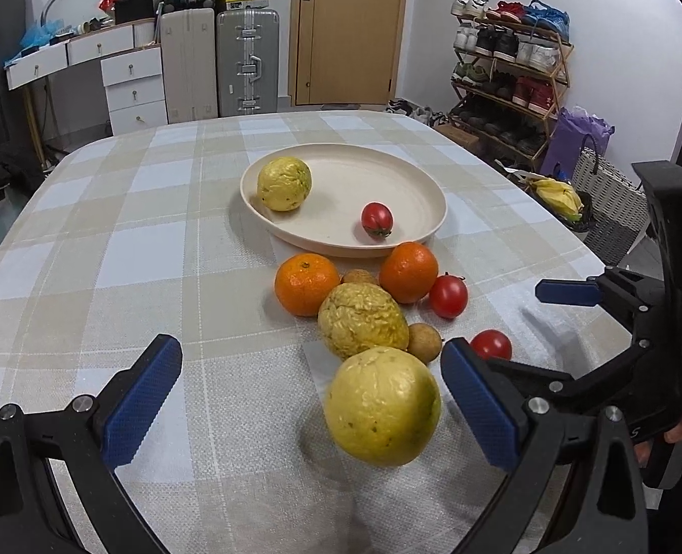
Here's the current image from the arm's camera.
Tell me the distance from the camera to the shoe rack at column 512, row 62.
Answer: 134.3 centimetres.
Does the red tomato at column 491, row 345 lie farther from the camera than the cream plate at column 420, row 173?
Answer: No.
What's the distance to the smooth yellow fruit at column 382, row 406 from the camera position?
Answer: 13.7 centimetres.
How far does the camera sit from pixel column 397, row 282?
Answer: 24.7 centimetres.
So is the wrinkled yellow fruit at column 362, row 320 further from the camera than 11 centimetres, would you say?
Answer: Yes.
